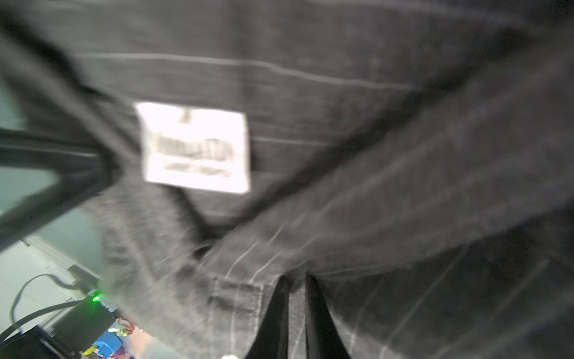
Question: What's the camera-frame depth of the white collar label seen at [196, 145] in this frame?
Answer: about 6.0 centimetres

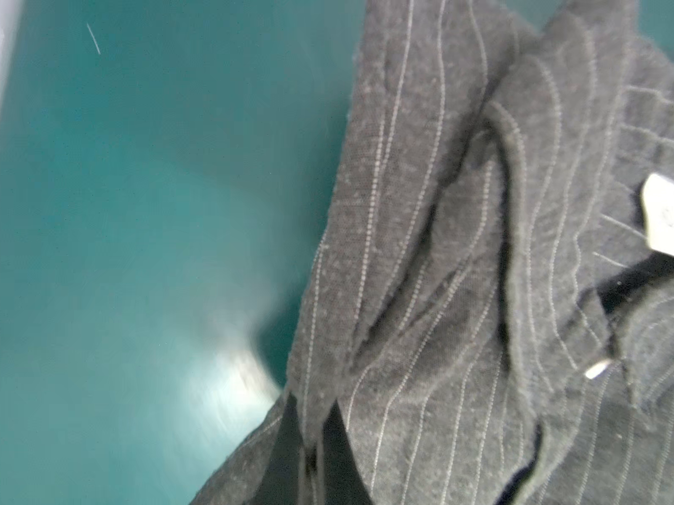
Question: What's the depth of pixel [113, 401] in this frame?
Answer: about 16.0 centimetres

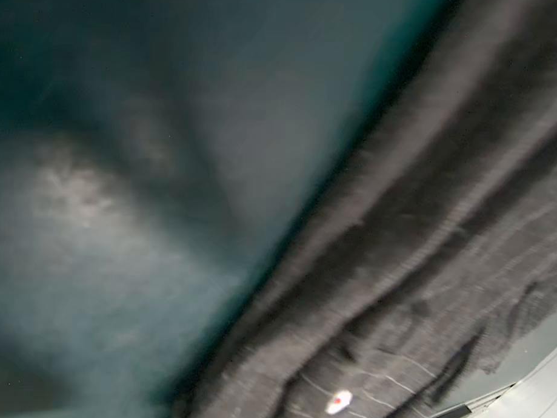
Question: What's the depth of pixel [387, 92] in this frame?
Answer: about 8.5 centimetres

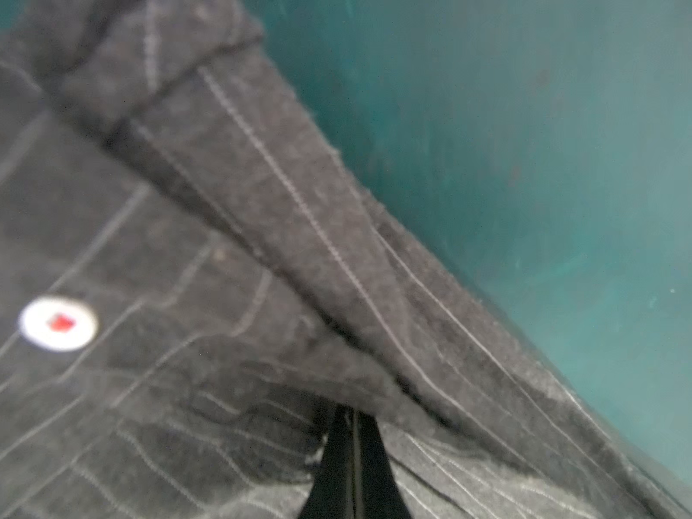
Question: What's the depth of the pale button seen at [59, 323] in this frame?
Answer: about 5.6 centimetres

